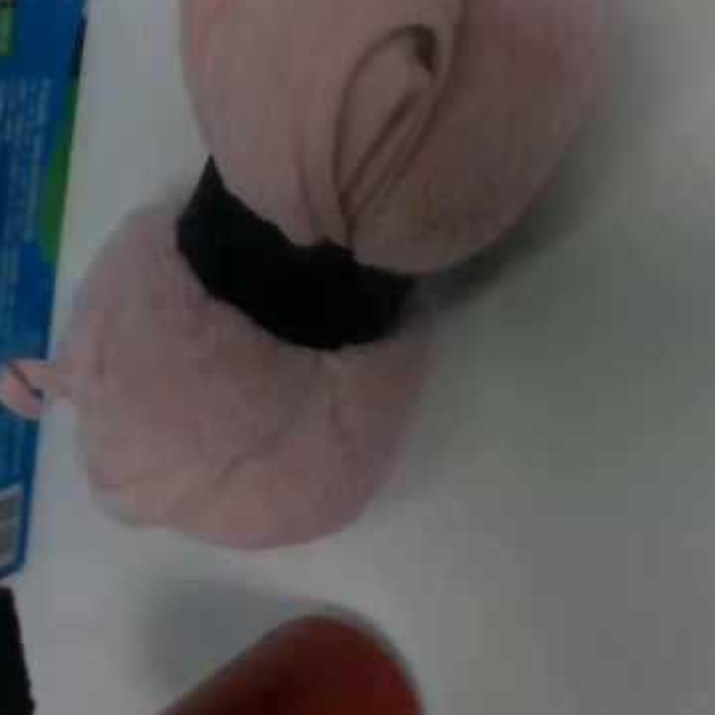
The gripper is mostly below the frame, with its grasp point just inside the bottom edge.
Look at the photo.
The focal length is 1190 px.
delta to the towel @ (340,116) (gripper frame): left by 1 inch, up by 1 inch, forward by 6 inches
